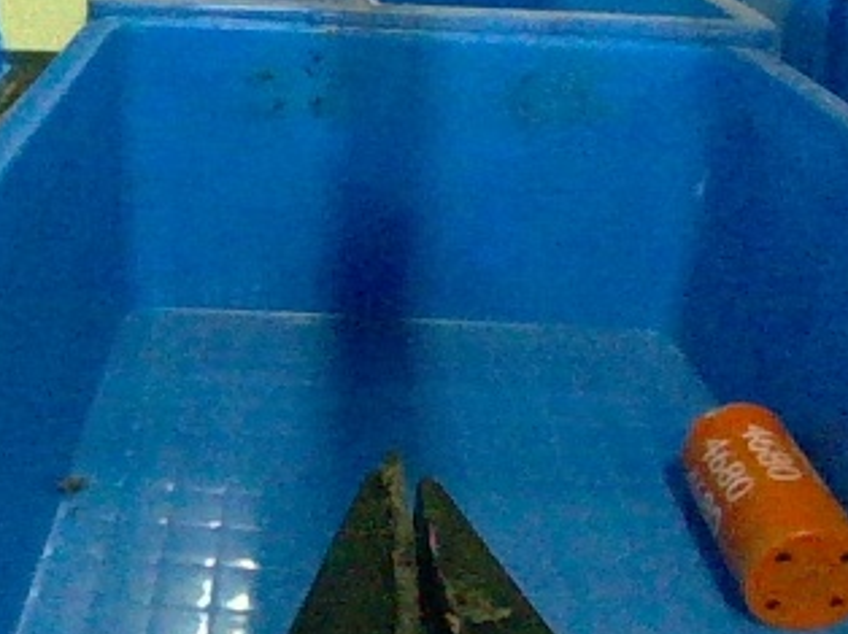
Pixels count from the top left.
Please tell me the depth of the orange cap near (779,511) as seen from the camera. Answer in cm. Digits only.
38.0
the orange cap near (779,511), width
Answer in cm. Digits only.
4.4
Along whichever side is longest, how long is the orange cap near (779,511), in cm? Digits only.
8.8
